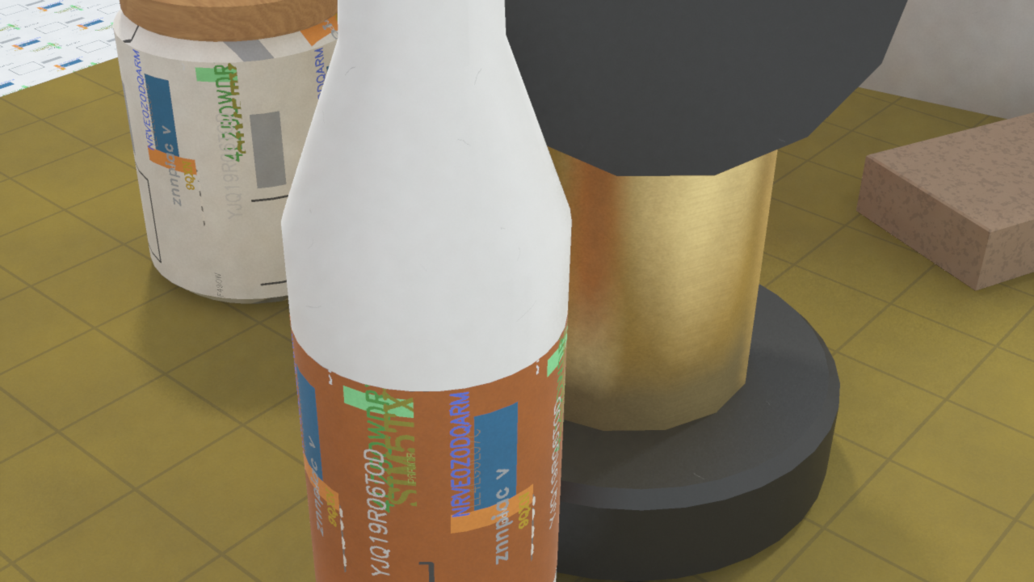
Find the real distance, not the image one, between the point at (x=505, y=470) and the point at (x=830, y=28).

approx. 12.2cm

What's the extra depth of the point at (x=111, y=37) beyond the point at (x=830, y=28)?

approx. 276.9cm

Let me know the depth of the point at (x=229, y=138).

approx. 44.2cm

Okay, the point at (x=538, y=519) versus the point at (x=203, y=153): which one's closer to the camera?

the point at (x=538, y=519)

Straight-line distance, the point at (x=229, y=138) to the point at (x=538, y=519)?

approx. 21.2cm

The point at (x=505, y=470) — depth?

approx. 27.2cm

